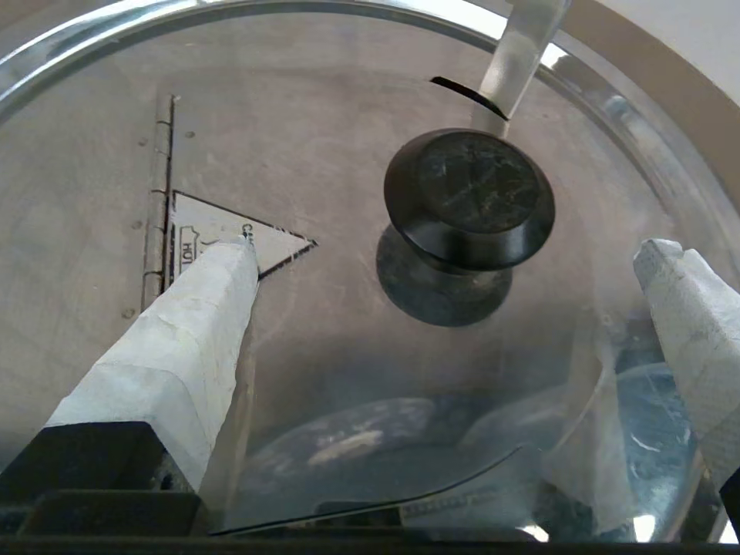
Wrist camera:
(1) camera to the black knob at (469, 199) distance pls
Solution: 4.7 in
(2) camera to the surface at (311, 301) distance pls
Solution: 5.7 in
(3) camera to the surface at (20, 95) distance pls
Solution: 6.4 in
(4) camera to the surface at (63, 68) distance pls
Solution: 6.6 in
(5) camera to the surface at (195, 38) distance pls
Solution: 7.1 in
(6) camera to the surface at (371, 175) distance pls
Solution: 6.3 in
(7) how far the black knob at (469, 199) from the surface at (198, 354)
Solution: 2.7 in
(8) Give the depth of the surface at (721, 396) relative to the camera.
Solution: 3.8 in
